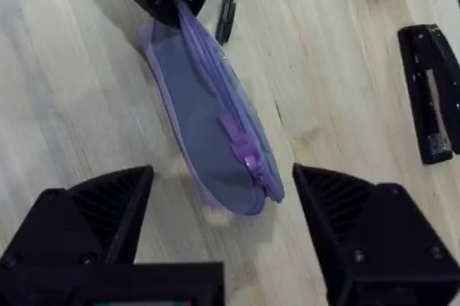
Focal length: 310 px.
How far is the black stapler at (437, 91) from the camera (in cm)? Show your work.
True size ≈ 16.2 cm
Edge pixels: (421, 25), (453, 151)
Size in the image = √((453 − 421)² + (151 − 25)²) = 130 px
Depth = focal length × true size ÷ size in the image = 310 × 16.2 ÷ 130 = 38.6 cm
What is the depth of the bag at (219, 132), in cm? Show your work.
True size ≈ 17.4 cm
Edge pixels: (178, 29), (252, 214)
Size in the image = √((252 − 178)² + (214 − 29)²) = 199 px
Depth = focal length × true size ÷ size in the image = 310 × 17.4 ÷ 199 = 27.1 cm
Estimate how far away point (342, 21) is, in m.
0.395
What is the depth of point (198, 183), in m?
0.331
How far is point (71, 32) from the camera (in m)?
0.321
